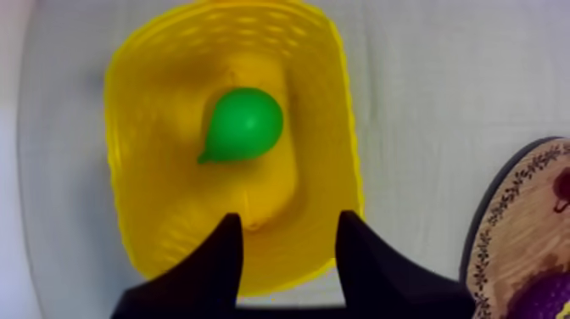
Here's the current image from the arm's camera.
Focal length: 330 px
The green pear near 241,125 lies at a distance from the yellow basket near 127,212 of about 0.121m.
The camera sees the yellow basket near 127,212 at a depth of 0.242m.
In camera coordinates, the green pear near 241,125 has a depth of 0.280m.
